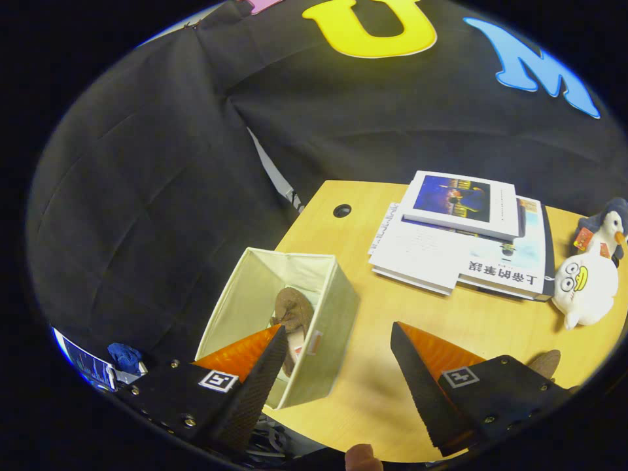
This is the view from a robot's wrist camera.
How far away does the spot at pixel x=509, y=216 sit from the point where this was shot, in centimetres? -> 27.6 centimetres
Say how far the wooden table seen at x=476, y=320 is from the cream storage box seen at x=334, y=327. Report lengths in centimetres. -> 26.3 centimetres
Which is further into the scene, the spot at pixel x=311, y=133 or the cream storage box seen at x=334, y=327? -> the spot at pixel x=311, y=133
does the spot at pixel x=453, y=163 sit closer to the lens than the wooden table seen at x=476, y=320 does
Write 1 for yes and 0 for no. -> 0
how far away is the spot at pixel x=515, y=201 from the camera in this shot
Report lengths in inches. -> 11.3 inches
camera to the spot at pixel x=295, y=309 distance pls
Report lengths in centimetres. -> 41.1 centimetres
